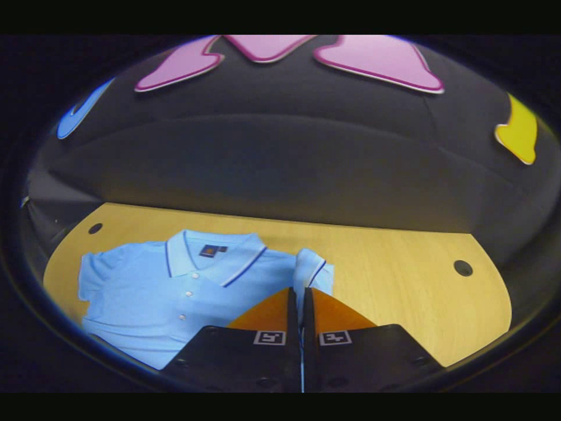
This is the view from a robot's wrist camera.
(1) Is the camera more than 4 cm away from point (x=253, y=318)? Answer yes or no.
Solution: yes
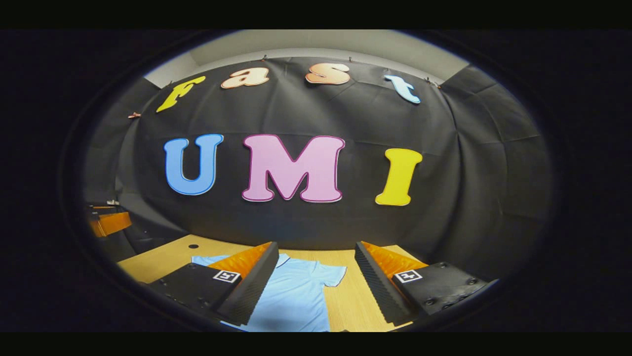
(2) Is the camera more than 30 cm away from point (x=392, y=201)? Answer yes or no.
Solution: yes
